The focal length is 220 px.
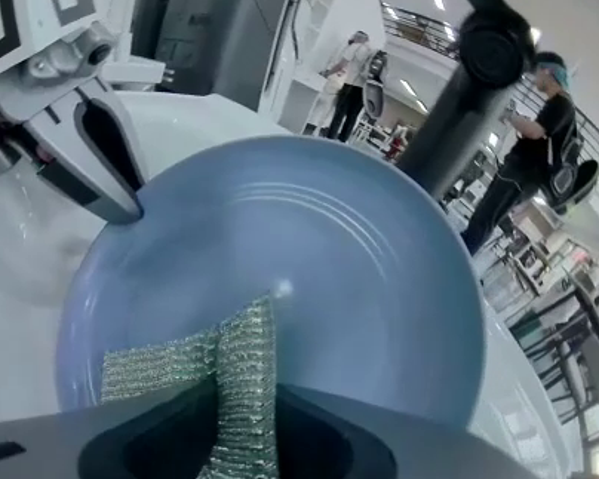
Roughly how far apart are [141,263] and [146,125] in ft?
0.67

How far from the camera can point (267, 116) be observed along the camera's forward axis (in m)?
1.19

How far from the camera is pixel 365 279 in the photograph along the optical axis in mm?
126

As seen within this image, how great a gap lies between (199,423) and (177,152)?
271 mm

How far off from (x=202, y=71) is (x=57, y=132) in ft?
3.40

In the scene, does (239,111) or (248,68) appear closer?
(239,111)

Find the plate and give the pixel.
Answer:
(335,260)

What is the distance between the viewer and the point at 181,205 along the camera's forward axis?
144 millimetres

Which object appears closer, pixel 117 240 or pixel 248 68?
pixel 117 240

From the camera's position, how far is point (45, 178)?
0.250 ft

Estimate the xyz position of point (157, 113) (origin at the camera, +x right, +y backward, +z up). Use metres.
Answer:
(-0.174, -0.240, 0.175)

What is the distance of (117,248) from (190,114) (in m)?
0.22

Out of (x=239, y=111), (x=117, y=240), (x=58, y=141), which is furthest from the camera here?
(x=239, y=111)

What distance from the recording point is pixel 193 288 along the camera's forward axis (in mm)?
138

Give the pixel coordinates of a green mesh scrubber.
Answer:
(239, 374)

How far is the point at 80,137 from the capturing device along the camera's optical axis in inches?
3.34

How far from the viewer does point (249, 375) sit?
0.08m

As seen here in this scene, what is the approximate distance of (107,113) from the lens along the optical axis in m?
0.11

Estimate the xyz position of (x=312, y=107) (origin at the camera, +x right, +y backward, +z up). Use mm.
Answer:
(187, -2383, 1455)
